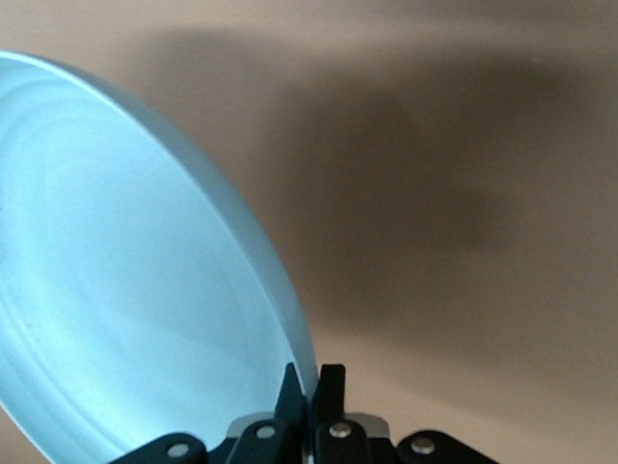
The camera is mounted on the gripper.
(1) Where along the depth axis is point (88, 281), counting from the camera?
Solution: ~8.8 in.
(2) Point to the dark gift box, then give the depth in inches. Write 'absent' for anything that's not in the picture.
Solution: absent
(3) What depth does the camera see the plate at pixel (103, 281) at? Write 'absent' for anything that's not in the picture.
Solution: ~8.7 in.
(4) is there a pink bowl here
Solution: No.
